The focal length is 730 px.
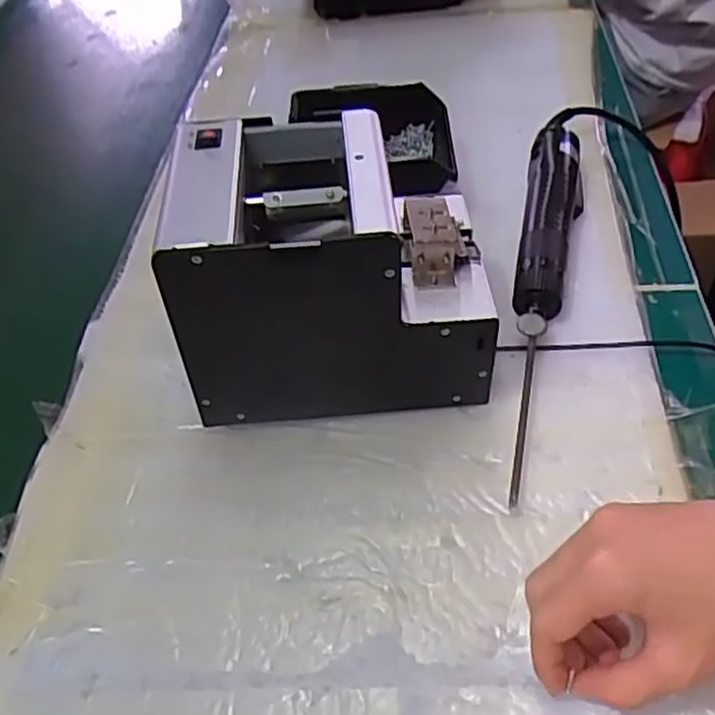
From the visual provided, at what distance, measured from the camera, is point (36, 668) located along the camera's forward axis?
370 millimetres

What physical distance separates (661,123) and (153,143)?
2.893ft

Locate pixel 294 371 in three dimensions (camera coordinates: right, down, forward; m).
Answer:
(-0.037, 0.008, 0.422)

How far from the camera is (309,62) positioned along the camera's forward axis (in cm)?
86.3

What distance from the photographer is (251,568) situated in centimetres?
39.6

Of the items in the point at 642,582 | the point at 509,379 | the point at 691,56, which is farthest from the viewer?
the point at 691,56

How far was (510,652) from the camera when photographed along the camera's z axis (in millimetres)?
356

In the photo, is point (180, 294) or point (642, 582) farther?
point (180, 294)

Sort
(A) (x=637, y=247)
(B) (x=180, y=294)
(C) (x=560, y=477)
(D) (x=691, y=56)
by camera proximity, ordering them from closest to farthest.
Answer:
(B) (x=180, y=294) < (C) (x=560, y=477) < (A) (x=637, y=247) < (D) (x=691, y=56)

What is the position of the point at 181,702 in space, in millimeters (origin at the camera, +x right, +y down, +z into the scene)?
(-85, 167, 351)

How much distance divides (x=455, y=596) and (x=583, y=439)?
0.127 m

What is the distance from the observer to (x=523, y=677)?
0.346 metres

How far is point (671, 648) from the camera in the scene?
0.288 m

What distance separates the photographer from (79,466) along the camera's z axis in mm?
453

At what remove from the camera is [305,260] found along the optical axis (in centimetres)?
36.6

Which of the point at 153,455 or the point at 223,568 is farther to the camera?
the point at 153,455

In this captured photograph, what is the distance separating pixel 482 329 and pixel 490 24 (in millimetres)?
570

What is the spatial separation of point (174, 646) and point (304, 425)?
0.488 ft

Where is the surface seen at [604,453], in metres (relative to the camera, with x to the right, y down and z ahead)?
(0.144, 0.056, 0.425)

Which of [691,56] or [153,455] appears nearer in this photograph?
[153,455]

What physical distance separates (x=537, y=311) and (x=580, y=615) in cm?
23.3

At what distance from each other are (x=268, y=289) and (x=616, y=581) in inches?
8.38

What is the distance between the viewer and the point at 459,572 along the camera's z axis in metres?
0.384
